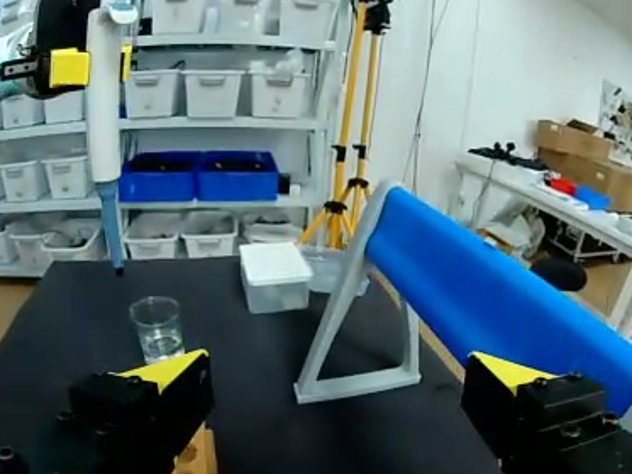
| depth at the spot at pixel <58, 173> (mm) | 1544 |
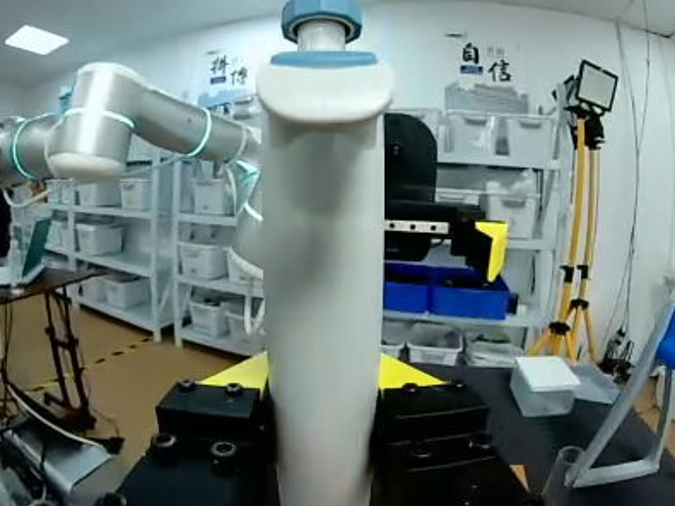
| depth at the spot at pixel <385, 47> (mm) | 2246 |
